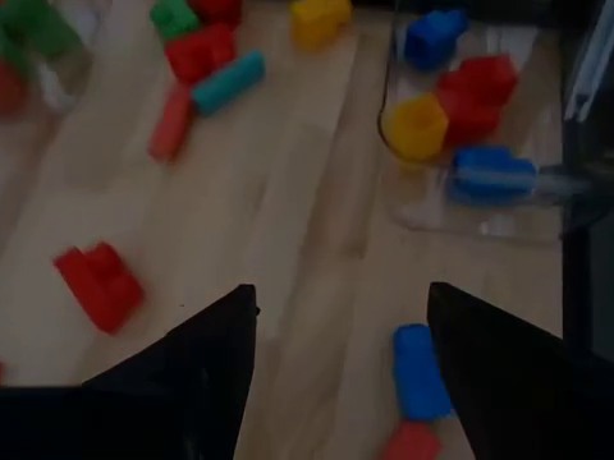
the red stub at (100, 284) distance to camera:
30.0 cm
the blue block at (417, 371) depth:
25.9 cm
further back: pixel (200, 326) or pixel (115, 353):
pixel (115, 353)
